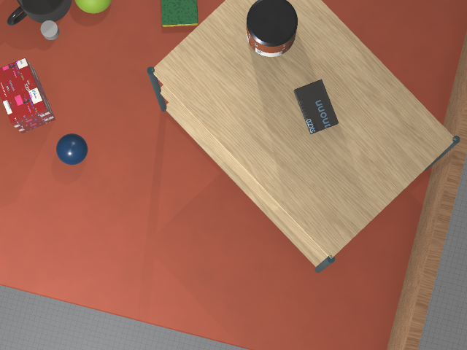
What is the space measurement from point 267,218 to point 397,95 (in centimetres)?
53.3

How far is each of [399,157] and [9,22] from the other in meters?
0.80

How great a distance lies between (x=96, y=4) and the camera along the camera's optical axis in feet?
10.58

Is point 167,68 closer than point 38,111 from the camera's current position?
Yes

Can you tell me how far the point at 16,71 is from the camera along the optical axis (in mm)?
3109

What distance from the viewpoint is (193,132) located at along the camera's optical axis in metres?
3.25

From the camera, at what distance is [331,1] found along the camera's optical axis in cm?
327.9

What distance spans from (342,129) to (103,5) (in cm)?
63.5

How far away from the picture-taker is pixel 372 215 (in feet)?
9.09

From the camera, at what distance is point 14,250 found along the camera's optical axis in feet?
10.64

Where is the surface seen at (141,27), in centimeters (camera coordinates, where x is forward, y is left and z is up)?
(327.7, 16.1, 25.9)

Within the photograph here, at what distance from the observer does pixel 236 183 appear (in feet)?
10.63

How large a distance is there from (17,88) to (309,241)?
555 mm

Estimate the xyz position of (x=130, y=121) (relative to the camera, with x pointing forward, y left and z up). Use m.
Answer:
(3.263, 0.180, 0.094)

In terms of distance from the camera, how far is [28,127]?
126.67 inches

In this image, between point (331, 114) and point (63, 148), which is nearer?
point (331, 114)
